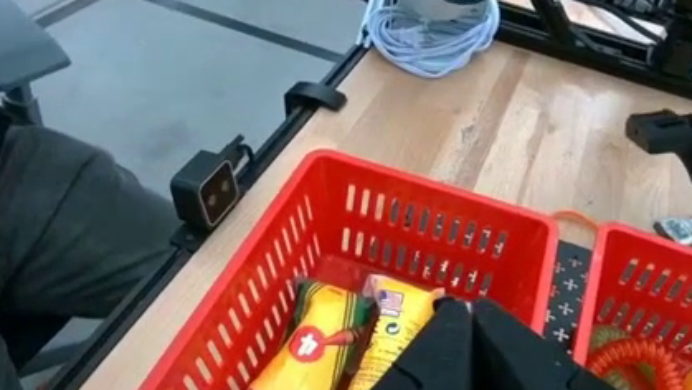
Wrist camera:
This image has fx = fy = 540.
Point (30, 104) — depth? Report lengths in feet. Leave out the unit.
Answer: 3.0
Is point (527, 85) less than 4 ft away from where the picture was taken? Answer yes or no.
Answer: yes
Check which of point (190, 45) and point (309, 189) is farther from the camera.
Answer: point (190, 45)
